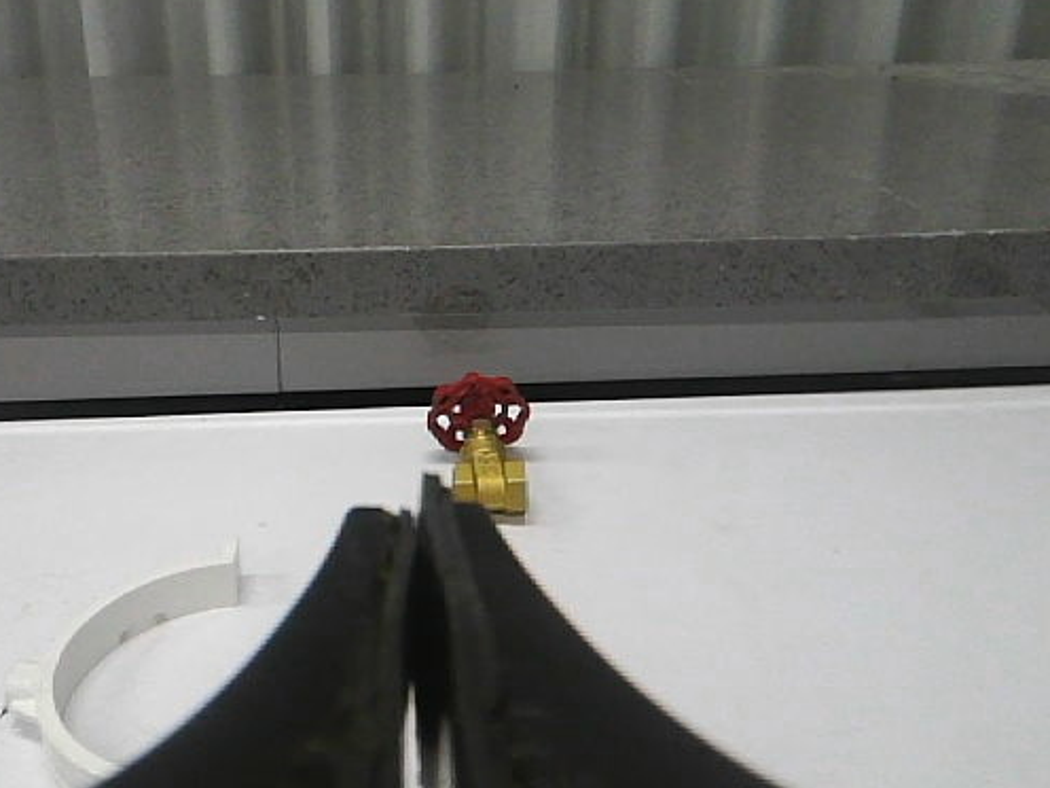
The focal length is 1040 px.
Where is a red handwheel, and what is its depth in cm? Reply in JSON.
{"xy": [479, 397], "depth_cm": 52.2}
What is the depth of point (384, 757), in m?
0.070
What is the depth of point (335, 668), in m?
0.082
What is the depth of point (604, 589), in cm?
43.3
